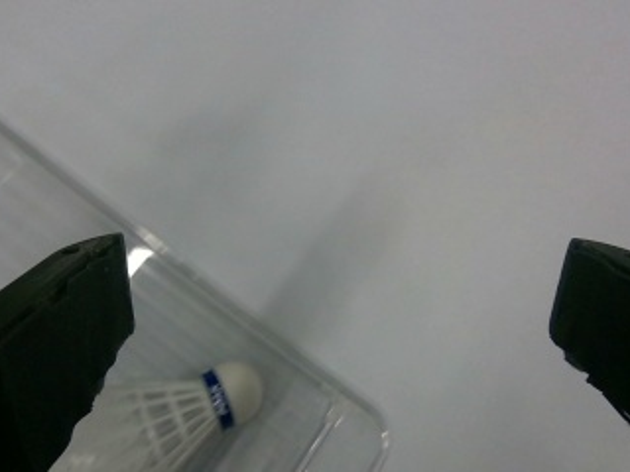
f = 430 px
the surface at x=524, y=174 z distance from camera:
9.4 in.
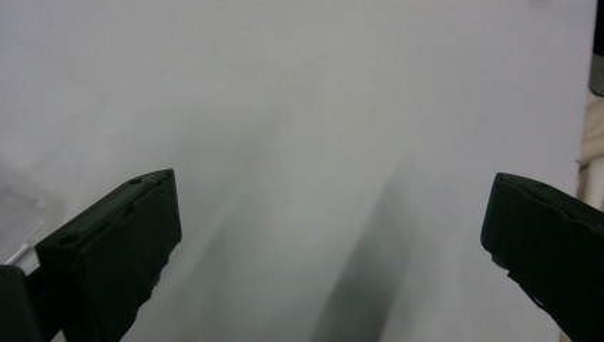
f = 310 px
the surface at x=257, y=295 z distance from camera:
4.4 in.
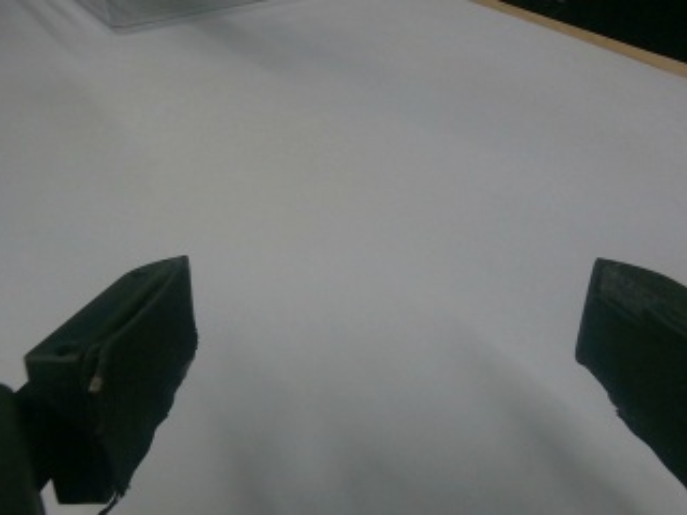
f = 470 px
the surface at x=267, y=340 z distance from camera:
6.6 in.
